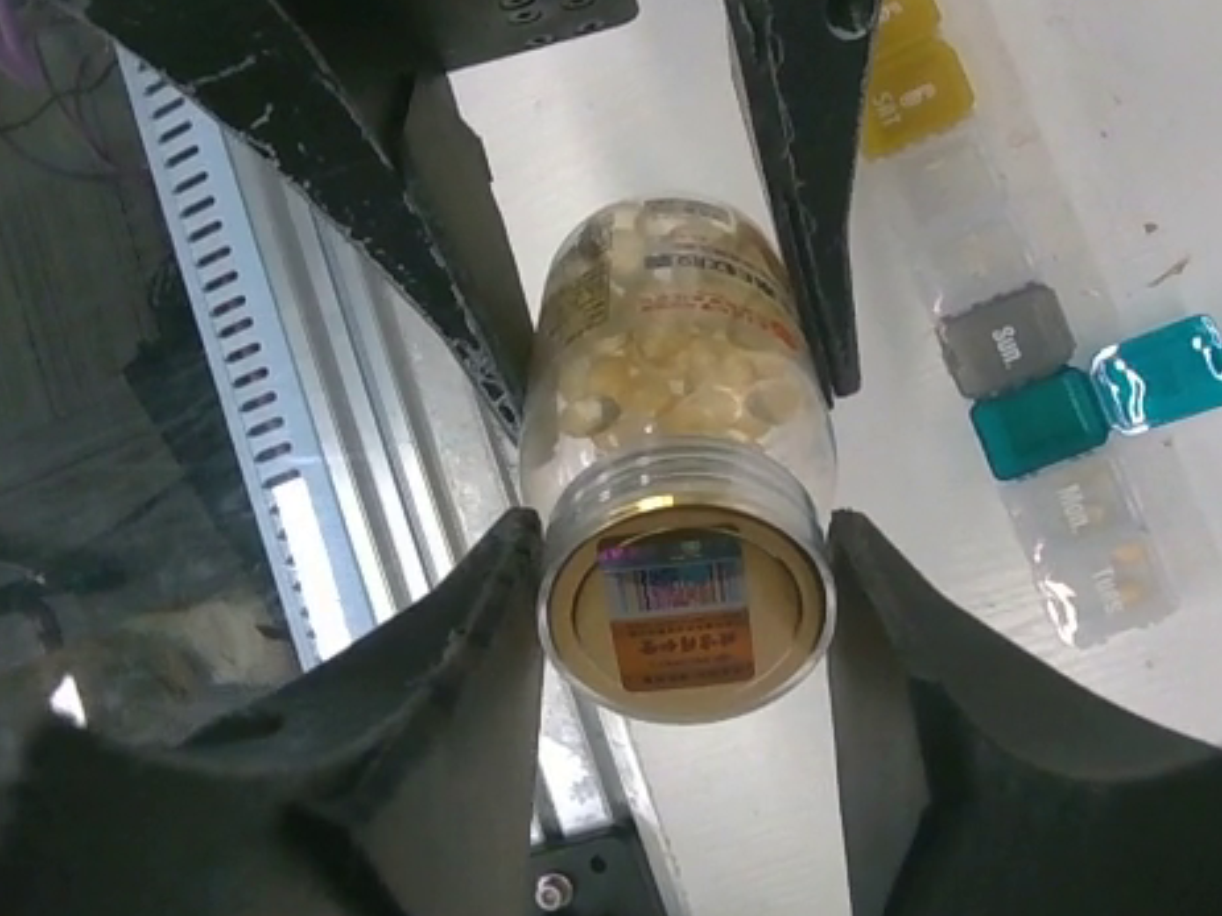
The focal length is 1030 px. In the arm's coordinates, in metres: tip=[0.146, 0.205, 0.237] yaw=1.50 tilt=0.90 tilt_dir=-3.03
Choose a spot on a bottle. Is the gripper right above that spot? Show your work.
Bottle: at (679, 439)
Spot straight below the gripper: (693, 530)
Gap right in the picture ≈ 0.001 m
Gap up in the picture ≈ 0.013 m
Picture right, in the arm's axes = (cos(yaw), sin(yaw)) = (cos(1.50), sin(1.50)) = (0.071, 0.997)
Picture up, in the arm's axes = (-sin(yaw), cos(yaw)) = (-0.997, 0.071)
Move = gap right × picture right + gap up × picture up = 0.001 × (0.071, 0.997) + 0.013 × (-0.997, 0.071) = (-0.013, 0.002) m
Target = tip + move = (0.146, 0.205) + (-0.013, 0.002) = (0.133, 0.207) m
Length of the move = √((-0.013)² + 0.002²) = 0.013 m
Lined up (within 0.02 m)? 0.013 < 0.02, so yes
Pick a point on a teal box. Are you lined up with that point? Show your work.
Teal box: at (1043, 426)
Spot straight below the gripper: (693, 530)
Gap right in the picture ≈ 0.068 m
Gap up in the picture ≈ 0.012 m
Picture right, in the arm's axes = (cos(yaw), sin(yaw)) = (cos(1.50), sin(1.50)) = (0.071, 0.997)
Picture up, in the arm's axes = (-sin(yaw), cos(yaw)) = (-0.997, 0.071)
Move = gap right × picture right + gap up × picture up = 0.068 × (0.071, 0.997) + 0.012 × (-0.997, 0.071) = (-0.007, 0.069) m
Target = tip + move = (0.146, 0.205) + (-0.007, 0.069) = (0.139, 0.274) m
Length of the move = √((-0.007)² + 0.069²) = 0.069 m
Lined up (within 0.02 m)? 0.069 ≥ 0.02, so no
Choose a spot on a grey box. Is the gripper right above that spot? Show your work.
Grey box: at (1006, 341)
Spot straight below the gripper: (693, 530)
Gap right in the picture ≈ 0.057 m
Gap up in the picture ≈ 0.039 m
Picture right, in the arm's axes = (cos(yaw), sin(yaw)) = (cos(1.50), sin(1.50)) = (0.071, 0.997)
Picture up, in the arm's axes = (-sin(yaw), cos(yaw)) = (-0.997, 0.071)
Move = gap right × picture right + gap up × picture up = 0.057 × (0.071, 0.997) + 0.039 × (-0.997, 0.071) = (-0.035, 0.060) m
Target = tip + move = (0.146, 0.205) + (-0.035, 0.060) = (0.111, 0.265) m
Length of the move = √((-0.035)² + 0.060²) = 0.069 m
Lined up (within 0.02 m)? 0.069 ≥ 0.02, so no
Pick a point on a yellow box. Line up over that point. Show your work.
Yellow box: at (919, 98)
Spot straight below the gripper: (693, 530)
Gap right in the picture ≈ 0.030 m
Gap up in the picture ≈ 0.119 m
Picture right, in the arm's axes = (cos(yaw), sin(yaw)) = (cos(1.50), sin(1.50)) = (0.071, 0.997)
Picture up, in the arm's axes = (-sin(yaw), cos(yaw)) = (-0.997, 0.071)
Move = gap right × picture right + gap up × picture up = 0.030 × (0.071, 0.997) + 0.119 × (-0.997, 0.071) = (-0.117, 0.038) m
Target = tip + move = (0.146, 0.205) + (-0.117, 0.038) = (0.029, 0.243) m
Length of the move = √((-0.117)² + 0.038²) = 0.123 m
Lined up to begin with (within 0.02 m)? 0.123 ≥ 0.02, so no
